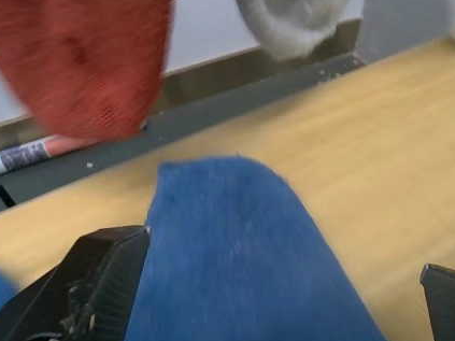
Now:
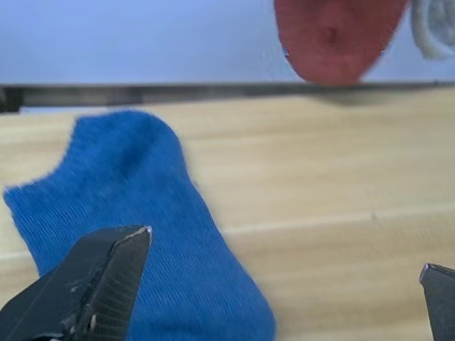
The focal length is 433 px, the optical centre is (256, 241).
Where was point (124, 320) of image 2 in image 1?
on the gripper
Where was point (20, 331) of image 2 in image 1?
on the gripper
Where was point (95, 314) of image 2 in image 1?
on the gripper
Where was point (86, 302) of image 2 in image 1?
on the gripper
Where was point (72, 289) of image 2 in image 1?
on the gripper
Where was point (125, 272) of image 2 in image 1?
on the gripper
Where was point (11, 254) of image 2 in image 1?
out of view
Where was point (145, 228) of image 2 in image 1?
on the gripper
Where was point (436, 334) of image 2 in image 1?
on the gripper
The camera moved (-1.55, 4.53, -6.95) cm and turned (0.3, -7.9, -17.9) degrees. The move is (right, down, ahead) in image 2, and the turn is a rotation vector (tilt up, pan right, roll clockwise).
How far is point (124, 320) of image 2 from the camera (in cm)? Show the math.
Same point in image 1: it moves with the camera, so can't triangulate
Depth: about 8.6 cm
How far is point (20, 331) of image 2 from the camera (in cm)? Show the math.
Same point in image 1: it moves with the camera, so can't triangulate
Depth: about 6.1 cm
